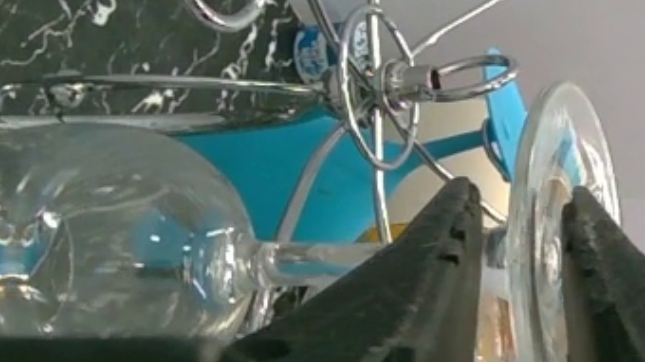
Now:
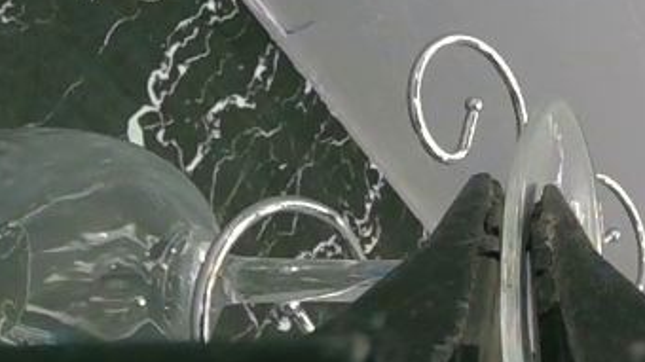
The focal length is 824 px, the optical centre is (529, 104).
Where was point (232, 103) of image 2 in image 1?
out of view
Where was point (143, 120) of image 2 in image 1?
out of view
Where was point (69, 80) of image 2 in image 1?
out of view
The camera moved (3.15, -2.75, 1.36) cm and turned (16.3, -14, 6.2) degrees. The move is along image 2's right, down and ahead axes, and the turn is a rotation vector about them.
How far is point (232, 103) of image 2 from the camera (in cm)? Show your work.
Same point in image 1: out of view, so can't triangulate
Depth by eye ~ 63.8 cm
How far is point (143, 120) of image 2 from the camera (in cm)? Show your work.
Same point in image 1: out of view, so can't triangulate
Depth by eye ~ 55.9 cm
